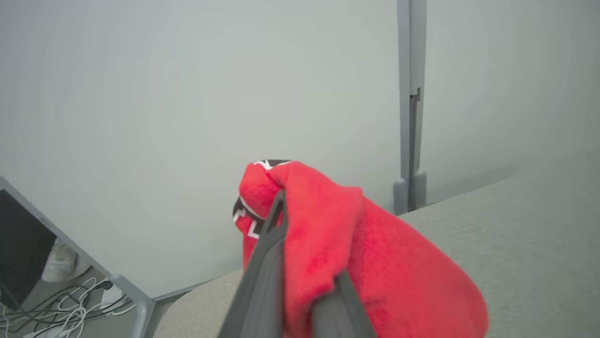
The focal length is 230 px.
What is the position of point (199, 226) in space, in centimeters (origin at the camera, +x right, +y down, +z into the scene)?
(-28.5, 17.6, 66.5)

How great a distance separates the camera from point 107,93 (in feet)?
1.479

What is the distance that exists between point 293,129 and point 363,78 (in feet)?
0.659

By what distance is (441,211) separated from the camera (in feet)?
1.423

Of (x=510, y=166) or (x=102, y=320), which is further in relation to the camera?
(x=102, y=320)

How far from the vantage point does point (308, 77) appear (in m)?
0.514

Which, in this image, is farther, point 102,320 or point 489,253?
point 102,320

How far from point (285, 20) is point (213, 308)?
544mm

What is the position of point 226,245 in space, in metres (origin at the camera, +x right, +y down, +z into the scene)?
(-0.224, 0.251, 0.721)

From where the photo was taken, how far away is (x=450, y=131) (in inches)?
26.13

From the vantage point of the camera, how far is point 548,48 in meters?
0.568

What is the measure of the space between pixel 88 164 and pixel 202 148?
10.01 inches

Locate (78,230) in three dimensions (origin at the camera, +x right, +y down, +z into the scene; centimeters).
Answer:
(-58.5, 17.5, 59.5)

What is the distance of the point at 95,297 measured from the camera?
0.956m

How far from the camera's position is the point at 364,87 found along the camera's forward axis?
0.548 meters

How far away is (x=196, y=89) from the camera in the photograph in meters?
0.482

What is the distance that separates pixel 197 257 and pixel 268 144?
0.446 metres

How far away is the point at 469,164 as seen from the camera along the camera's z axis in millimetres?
741

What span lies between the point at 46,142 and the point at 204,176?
1.084 feet

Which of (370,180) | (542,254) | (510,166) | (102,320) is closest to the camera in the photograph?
(542,254)

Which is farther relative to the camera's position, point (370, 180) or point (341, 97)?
point (370, 180)

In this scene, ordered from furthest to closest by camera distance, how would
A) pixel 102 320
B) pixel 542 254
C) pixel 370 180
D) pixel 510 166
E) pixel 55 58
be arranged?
pixel 102 320 > pixel 510 166 > pixel 370 180 > pixel 55 58 > pixel 542 254

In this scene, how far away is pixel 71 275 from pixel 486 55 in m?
1.774
